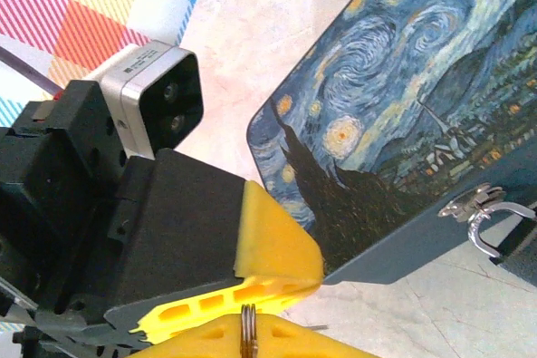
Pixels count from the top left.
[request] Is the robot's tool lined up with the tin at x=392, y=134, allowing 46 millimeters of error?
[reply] no
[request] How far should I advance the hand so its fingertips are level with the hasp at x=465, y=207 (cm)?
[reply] around 6.7 centimeters
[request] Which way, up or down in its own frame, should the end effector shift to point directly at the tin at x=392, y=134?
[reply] up
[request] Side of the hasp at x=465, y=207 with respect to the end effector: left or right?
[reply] right
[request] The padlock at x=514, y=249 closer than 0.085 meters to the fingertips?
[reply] no
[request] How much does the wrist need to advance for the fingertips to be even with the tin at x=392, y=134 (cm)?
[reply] around 9.4 centimeters
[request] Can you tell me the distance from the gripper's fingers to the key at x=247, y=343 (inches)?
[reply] around 0.7 inches
